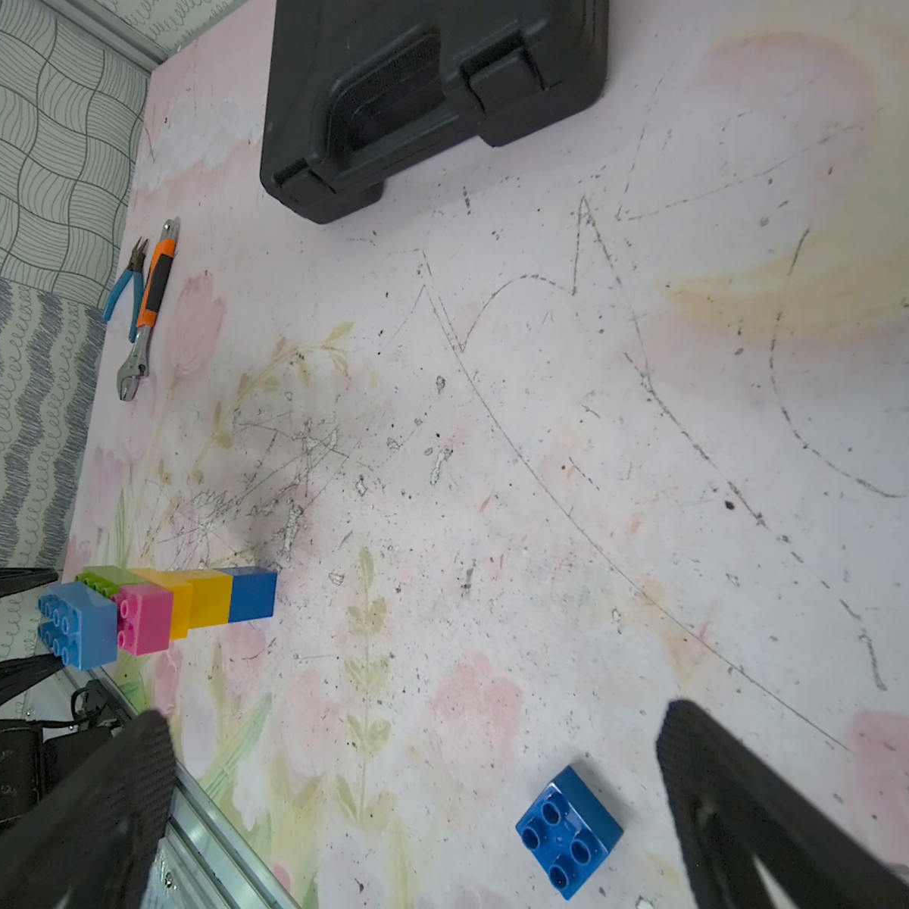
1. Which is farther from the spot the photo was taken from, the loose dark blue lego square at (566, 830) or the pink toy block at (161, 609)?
the pink toy block
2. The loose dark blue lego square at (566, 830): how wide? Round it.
4 centimeters
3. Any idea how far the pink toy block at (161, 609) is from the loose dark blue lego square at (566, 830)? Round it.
24 centimeters
